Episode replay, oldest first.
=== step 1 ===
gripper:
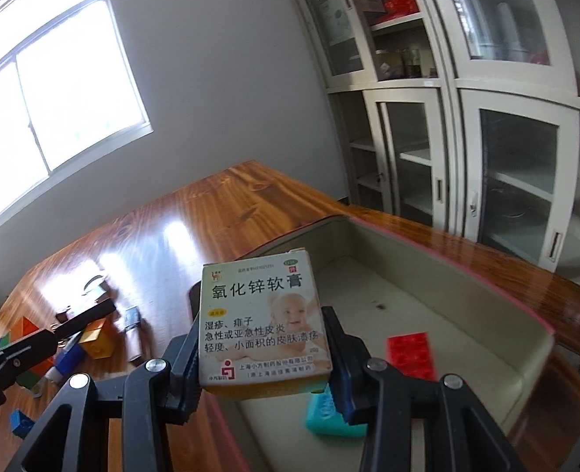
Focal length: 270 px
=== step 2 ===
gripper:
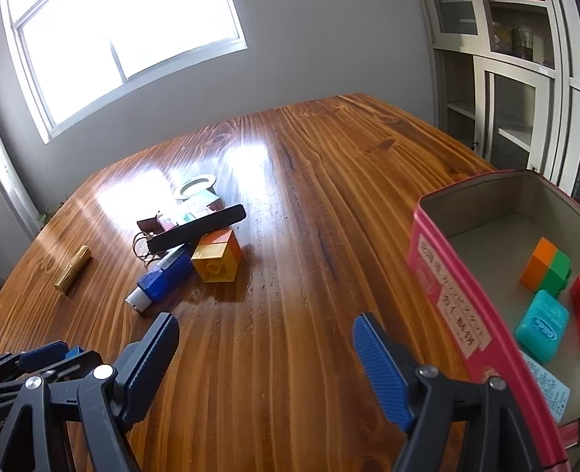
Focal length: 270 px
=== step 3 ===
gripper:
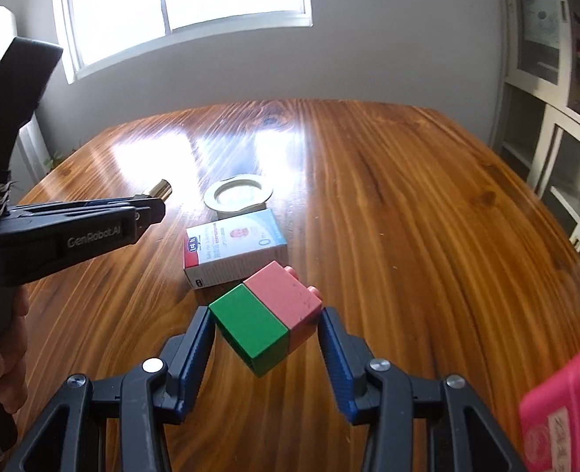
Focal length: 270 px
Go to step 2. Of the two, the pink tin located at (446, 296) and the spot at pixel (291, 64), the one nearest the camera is the pink tin located at (446, 296).
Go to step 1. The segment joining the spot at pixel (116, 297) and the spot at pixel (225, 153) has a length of 1.130 m.
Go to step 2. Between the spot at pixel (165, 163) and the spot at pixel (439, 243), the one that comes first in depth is the spot at pixel (439, 243).
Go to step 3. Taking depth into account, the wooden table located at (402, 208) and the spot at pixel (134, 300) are 0.262 m apart.
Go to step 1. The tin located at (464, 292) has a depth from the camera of 0.172 m.
